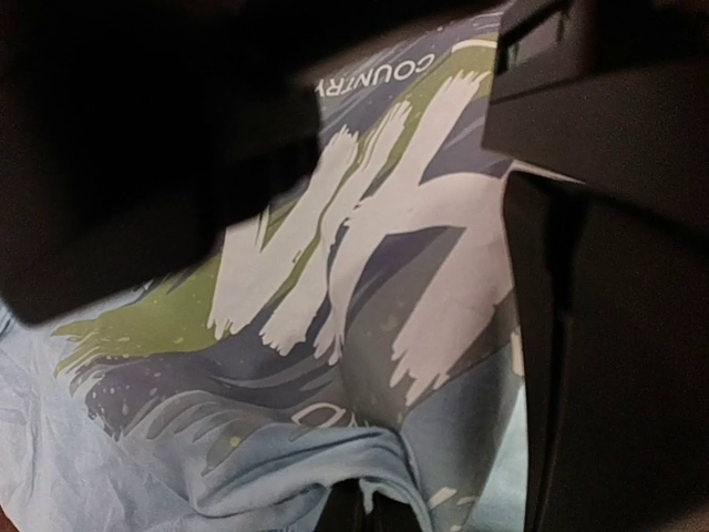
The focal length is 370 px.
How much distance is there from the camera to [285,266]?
0.153 meters

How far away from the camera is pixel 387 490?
0.072 meters

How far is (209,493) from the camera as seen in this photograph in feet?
0.352

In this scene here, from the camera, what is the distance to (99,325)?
166mm

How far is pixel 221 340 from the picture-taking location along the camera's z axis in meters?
0.147

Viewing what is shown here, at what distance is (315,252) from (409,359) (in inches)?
2.57

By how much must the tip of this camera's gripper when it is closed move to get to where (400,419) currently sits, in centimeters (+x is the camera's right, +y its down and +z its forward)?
(0.9, -1.5, 0.0)

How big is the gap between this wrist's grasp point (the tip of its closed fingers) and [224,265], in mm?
115

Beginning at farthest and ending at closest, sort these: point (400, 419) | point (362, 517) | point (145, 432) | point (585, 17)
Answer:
point (145, 432)
point (400, 419)
point (362, 517)
point (585, 17)

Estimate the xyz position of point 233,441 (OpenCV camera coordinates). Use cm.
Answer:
(-4.4, 5.5, 11.1)

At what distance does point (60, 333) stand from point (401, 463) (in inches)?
8.28

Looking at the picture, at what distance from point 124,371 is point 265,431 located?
8.9 centimetres

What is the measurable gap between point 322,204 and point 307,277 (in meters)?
0.031

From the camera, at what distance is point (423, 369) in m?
0.095

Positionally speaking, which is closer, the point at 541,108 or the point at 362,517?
the point at 541,108

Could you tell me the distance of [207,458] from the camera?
0.370 ft

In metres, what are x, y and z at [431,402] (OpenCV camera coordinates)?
(0.017, 0.033, 0.092)

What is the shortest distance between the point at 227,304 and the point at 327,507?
0.110m

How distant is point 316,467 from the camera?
9.2 centimetres

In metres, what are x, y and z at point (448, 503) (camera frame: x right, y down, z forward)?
(0.021, 0.056, 0.079)

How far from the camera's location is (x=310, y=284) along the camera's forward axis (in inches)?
5.55

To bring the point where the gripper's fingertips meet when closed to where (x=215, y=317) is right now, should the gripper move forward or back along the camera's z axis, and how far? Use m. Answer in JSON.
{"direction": "forward", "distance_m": 0.062}

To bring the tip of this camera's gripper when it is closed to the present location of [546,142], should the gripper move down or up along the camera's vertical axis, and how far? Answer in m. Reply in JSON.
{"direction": "up", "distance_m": 0.068}

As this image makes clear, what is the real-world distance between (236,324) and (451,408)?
0.098 meters

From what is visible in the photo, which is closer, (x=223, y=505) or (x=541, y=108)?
(x=541, y=108)

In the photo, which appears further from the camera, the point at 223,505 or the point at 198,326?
the point at 198,326

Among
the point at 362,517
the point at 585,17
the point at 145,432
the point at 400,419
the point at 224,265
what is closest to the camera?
the point at 585,17
